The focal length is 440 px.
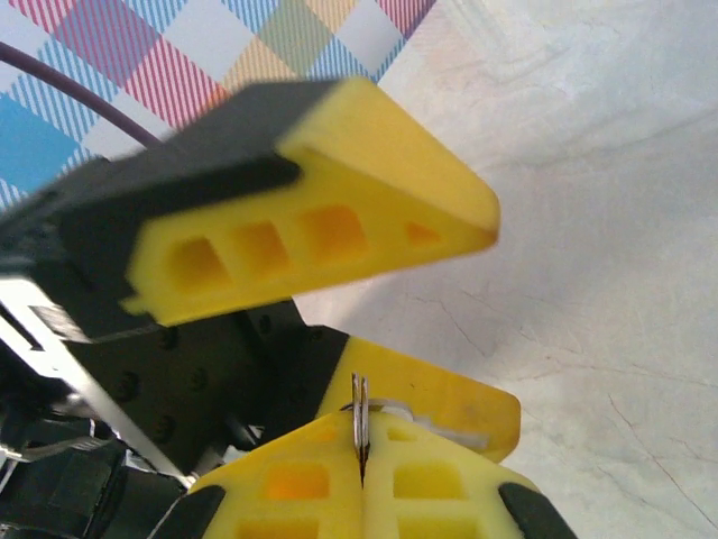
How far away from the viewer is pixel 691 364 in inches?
7.04

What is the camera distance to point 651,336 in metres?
0.195

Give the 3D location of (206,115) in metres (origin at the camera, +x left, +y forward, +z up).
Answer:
(0.028, 0.083, 0.029)

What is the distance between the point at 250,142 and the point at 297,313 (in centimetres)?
10.0

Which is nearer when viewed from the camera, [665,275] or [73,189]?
[73,189]

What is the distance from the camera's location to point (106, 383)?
8.7cm

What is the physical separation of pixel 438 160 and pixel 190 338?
7.6 cm

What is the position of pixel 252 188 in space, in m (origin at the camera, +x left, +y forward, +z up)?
(0.014, 0.061, 0.011)

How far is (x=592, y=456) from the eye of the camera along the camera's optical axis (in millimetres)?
187

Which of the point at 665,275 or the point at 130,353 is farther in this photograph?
the point at 665,275

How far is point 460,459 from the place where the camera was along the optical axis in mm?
71

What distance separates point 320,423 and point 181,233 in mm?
44

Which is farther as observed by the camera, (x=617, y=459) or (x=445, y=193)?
(x=617, y=459)

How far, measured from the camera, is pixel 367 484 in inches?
2.52

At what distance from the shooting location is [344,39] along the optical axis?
0.670 m

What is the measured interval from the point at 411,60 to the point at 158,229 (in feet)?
1.959

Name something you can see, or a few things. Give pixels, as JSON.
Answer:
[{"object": "key", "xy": [359, 407]}]

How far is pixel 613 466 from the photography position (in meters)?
0.180
